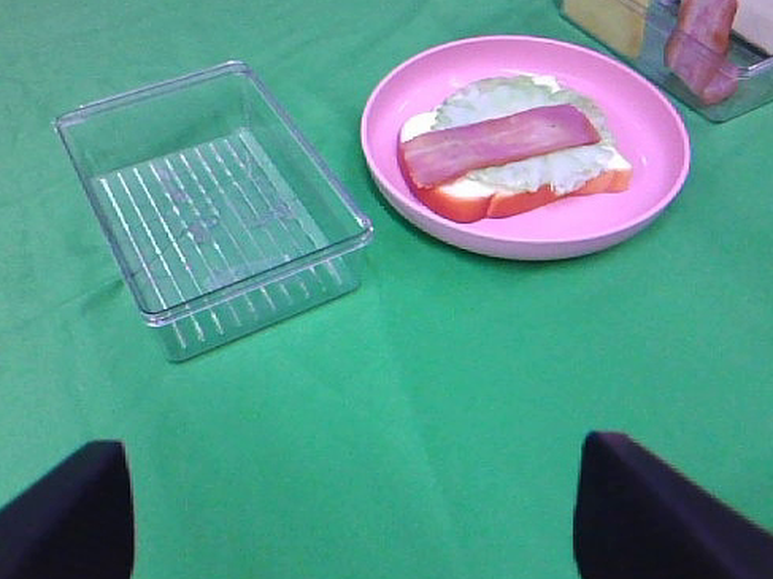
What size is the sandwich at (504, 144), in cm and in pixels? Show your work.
Actual size ≈ 14.3 cm
Edges: (402, 168), (606, 122)
Apparent size = sqrt((606 - 402)^2 + (168 - 122)^2) = 209 px
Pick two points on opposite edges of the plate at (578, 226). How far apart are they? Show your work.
Actual size ≈ 20.7 cm
Edges: (362, 147), (689, 147)
Apparent size = 689 - 362 = 327 px
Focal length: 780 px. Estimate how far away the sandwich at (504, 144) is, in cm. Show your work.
Distance = focal length * actual size / apparent size = 780 * 14.3 / 209 = 53.4 cm
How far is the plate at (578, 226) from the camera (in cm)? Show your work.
Distance = focal length * actual size / apparent size = 780 * 20.7 / 327 = 49.4 cm
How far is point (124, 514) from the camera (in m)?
0.116
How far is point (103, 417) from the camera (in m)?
0.412
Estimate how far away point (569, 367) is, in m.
0.428
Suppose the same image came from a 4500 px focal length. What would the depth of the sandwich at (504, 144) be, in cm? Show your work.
Distance = focal length * actual size / apparent size = 4500 * 14.3 / 209 = 307.9 cm
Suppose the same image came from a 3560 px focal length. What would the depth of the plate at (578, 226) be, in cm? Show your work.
Distance = focal length * actual size / apparent size = 3560 * 20.7 / 327 = 225.4 cm
